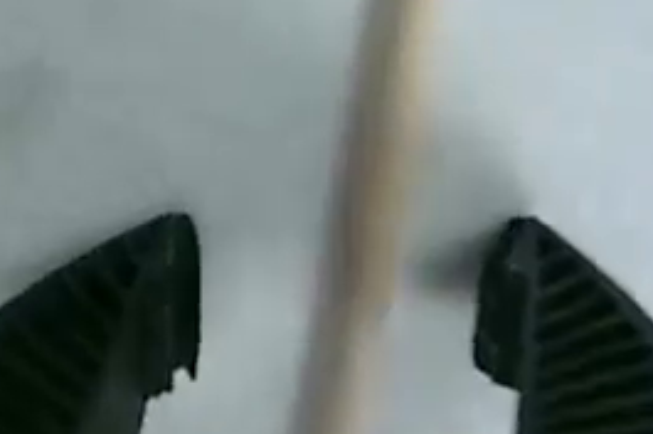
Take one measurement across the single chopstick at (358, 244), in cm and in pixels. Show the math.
Physical size ≈ 1.0 cm
Opposite edges: (329, 239), (404, 252)
Size in pixels = √((404 - 329)² + (252 - 239)²) = 76 px
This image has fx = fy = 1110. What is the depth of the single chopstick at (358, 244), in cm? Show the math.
Distance = focal length × physical size / size in pixels = 1110 × 1.0 / 76 = 14.6 cm
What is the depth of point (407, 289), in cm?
14.7
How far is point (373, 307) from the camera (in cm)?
14.7
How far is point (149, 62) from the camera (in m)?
0.14
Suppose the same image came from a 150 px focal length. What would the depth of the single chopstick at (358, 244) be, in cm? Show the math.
Distance = focal length × physical size / size in pixels = 150 × 1.0 / 76 = 2.0 cm
